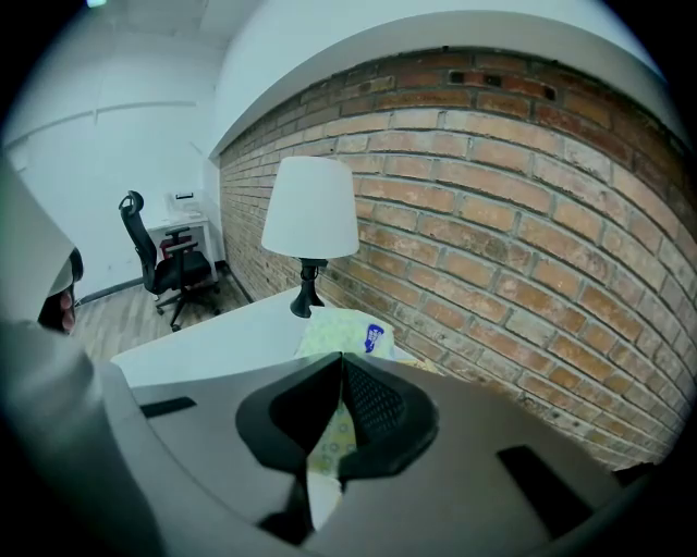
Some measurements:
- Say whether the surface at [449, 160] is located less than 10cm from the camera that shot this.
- no
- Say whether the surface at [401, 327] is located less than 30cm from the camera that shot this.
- no
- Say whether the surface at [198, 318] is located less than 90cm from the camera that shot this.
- no
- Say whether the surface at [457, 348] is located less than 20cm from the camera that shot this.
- no
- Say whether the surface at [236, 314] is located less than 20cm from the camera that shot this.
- no
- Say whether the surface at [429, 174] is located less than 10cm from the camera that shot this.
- no
